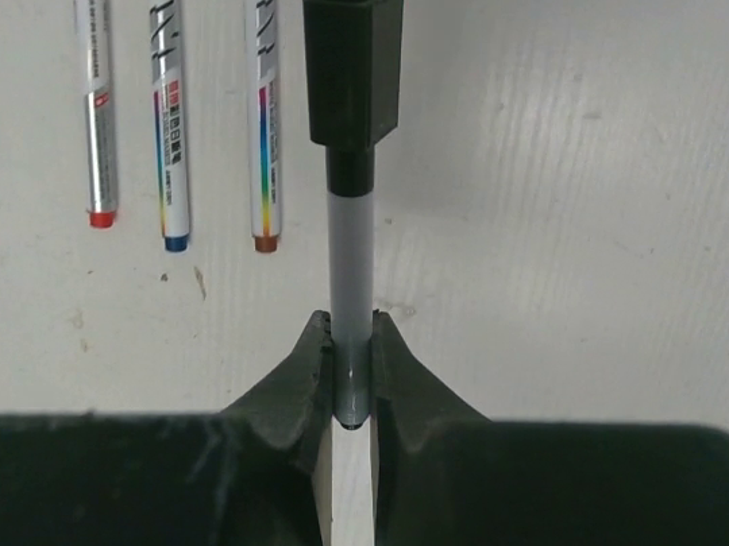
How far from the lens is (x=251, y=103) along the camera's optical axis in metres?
0.184

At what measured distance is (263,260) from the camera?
0.217m

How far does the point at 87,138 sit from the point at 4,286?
9.6 centimetres

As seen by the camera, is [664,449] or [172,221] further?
[172,221]

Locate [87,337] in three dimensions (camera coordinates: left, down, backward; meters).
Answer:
(0.131, 0.030, -0.246)

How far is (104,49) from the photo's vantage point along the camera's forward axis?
186 millimetres

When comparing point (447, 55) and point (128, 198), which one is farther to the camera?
point (128, 198)

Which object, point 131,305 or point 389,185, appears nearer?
point 389,185

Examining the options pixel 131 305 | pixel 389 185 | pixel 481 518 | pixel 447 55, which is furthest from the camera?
pixel 131 305

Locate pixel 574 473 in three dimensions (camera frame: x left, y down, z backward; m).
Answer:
(-0.013, 0.012, -0.033)

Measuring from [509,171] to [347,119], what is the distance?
0.118m

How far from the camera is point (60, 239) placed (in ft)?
0.742

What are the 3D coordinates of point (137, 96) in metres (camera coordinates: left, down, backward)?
(0.086, -0.067, -0.196)

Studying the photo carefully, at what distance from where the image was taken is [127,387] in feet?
0.835

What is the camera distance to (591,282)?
7.92 inches

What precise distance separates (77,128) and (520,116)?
170mm

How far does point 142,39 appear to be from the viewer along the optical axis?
7.38 inches

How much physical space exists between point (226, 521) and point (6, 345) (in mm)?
280

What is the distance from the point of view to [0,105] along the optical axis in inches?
8.09

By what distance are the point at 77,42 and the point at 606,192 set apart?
0.656 feet

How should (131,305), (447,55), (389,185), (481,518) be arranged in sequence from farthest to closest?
(131,305), (389,185), (447,55), (481,518)

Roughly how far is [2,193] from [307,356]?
0.192 meters

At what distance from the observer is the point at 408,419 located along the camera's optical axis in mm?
74
